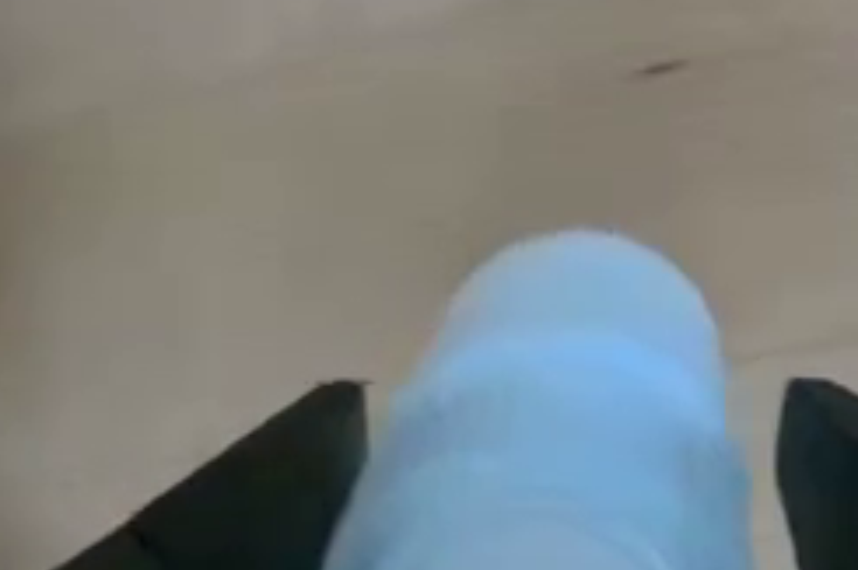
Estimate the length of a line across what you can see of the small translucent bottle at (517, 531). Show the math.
True span: about 3.1 cm
Edge pixels: (332, 545), (748, 515)
Span in pixels = sqrt((748 - 332)^2 + (545 - 515)^2) = 417 px
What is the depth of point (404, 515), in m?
0.078
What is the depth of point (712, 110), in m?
0.130
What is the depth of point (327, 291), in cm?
14.4
